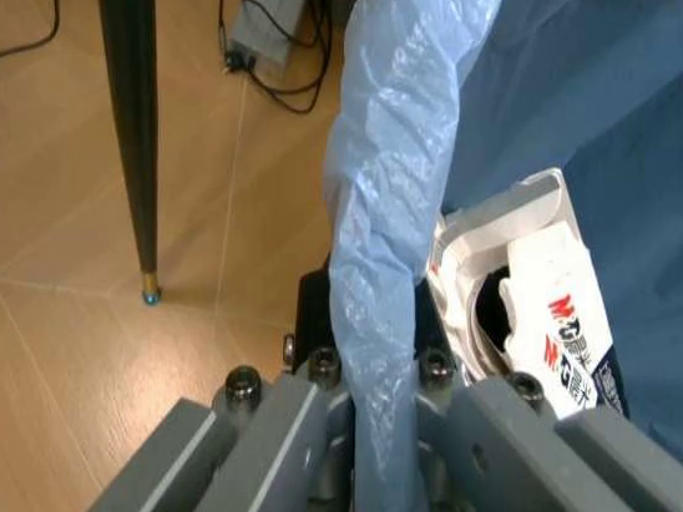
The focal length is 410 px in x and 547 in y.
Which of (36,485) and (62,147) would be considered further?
(62,147)

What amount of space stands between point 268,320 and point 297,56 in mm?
502

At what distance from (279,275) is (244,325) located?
0.345ft

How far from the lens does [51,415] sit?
66.4cm

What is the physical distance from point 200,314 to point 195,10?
22.23 inches

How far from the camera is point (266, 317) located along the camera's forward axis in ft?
2.636

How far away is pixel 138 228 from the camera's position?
0.573 metres

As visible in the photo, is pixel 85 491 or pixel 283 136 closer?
pixel 85 491

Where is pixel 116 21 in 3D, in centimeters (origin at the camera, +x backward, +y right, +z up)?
(-34.3, -19.4, 15.2)

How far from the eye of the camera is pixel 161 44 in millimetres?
914

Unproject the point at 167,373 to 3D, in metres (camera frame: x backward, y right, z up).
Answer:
(-0.727, -0.317, -0.161)

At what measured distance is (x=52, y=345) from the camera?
2.273ft

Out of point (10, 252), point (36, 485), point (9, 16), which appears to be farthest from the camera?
point (9, 16)

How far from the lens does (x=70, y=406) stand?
673 mm

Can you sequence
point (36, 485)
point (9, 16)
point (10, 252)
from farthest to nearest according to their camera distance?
point (9, 16) > point (10, 252) > point (36, 485)

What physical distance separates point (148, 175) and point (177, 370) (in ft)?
1.118

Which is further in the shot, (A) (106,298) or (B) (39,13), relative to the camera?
(B) (39,13)

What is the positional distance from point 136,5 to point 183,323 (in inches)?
20.04

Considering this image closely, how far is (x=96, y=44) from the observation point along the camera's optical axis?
34.44 inches

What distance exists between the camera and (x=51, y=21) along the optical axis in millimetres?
864

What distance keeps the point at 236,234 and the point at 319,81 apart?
1.195 ft

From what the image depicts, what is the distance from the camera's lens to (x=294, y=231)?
869mm

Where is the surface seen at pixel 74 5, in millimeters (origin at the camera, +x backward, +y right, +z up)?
(-889, -601, 423)
